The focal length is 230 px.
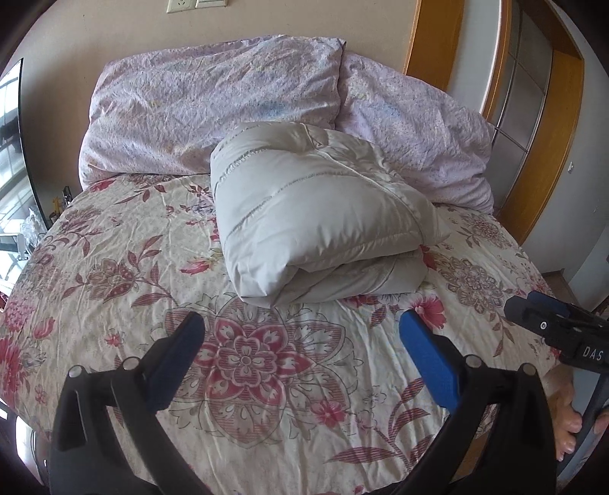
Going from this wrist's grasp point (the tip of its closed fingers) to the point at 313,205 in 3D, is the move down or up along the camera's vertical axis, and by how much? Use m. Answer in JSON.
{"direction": "up", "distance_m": 0.074}

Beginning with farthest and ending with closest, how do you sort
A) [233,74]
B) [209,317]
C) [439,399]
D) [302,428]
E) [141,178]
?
1. [141,178]
2. [233,74]
3. [209,317]
4. [302,428]
5. [439,399]

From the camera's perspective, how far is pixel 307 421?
15.9cm

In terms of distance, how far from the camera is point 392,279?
0.265 m

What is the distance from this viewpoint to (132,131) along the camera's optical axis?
0.360 m

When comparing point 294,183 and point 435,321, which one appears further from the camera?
point 435,321

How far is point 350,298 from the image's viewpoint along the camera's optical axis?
0.270 m

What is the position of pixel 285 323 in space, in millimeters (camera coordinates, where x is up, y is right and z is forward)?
(-77, -19, 233)

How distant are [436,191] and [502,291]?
305mm

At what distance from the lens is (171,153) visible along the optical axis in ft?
1.268

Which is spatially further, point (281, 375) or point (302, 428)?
point (281, 375)

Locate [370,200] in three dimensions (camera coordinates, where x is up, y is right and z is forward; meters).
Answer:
(0.049, 0.067, 0.223)

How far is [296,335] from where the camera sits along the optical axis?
0.735 ft

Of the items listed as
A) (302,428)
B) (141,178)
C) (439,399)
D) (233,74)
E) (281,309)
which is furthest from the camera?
(141,178)

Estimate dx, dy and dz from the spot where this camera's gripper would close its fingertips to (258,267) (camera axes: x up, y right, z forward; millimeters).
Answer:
(19, -38, 64)

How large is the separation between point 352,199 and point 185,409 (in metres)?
0.245

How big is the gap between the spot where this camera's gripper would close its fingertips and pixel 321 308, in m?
0.128

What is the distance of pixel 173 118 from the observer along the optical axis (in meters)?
0.386

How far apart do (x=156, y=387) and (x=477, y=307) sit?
1.313 ft

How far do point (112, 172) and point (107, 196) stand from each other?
92 mm

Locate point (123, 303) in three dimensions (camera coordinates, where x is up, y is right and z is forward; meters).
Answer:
(-0.062, -0.204, 0.203)

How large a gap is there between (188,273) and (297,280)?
0.447ft

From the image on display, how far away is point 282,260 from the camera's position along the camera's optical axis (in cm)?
18.4

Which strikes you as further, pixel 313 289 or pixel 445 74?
pixel 445 74

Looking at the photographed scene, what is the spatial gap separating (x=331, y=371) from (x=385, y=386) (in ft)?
0.189

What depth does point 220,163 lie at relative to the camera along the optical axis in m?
0.290

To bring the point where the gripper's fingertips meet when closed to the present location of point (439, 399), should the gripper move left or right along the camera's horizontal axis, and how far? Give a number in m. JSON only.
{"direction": "right", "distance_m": 0.052}
